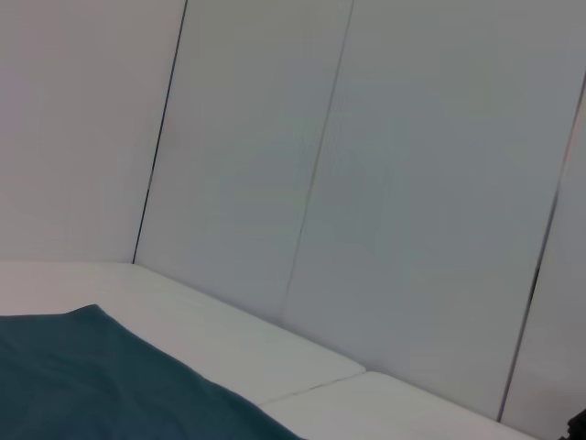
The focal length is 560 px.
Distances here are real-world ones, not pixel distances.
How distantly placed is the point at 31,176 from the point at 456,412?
782mm

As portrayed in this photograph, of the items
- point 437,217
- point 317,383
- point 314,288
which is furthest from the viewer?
point 314,288

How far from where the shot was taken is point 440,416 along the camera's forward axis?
28.81 inches

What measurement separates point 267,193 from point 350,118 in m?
0.204

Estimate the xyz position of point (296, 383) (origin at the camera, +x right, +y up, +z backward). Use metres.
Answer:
(0.012, -0.205, -0.719)

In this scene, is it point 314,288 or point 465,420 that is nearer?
point 465,420

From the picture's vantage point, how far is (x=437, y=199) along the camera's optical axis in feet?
2.751

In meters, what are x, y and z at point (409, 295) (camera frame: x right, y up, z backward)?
(0.187, -0.109, -0.852)

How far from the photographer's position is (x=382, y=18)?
91.4cm

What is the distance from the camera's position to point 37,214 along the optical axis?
1.000 m

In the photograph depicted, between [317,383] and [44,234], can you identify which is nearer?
[317,383]

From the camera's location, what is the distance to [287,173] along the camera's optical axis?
997 mm

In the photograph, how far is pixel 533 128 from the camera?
76.9 centimetres

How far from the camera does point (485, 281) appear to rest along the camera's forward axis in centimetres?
79.0

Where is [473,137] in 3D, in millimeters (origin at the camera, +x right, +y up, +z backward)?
(271, 127, -815)

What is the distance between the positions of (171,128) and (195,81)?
109 mm

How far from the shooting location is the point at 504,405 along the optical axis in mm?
761

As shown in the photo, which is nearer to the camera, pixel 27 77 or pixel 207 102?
pixel 27 77

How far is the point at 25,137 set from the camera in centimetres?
95.2

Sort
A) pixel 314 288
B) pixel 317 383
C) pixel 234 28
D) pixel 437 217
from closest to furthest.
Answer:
1. pixel 317 383
2. pixel 437 217
3. pixel 314 288
4. pixel 234 28

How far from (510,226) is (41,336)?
62.1 centimetres

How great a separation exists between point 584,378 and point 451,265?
0.219 metres

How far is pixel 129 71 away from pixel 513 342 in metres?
0.823
